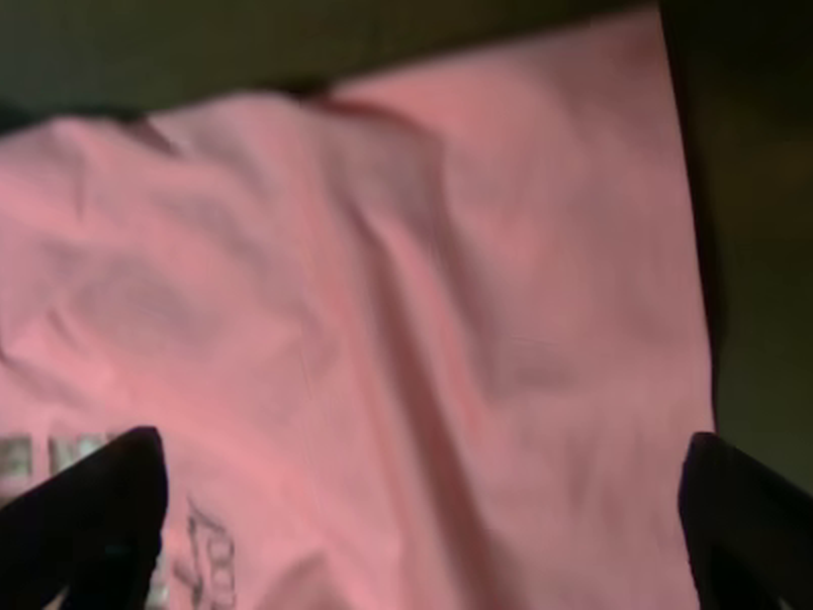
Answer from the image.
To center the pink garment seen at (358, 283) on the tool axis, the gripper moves 1 inch left and 2 inches down.
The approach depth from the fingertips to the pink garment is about 6 inches.
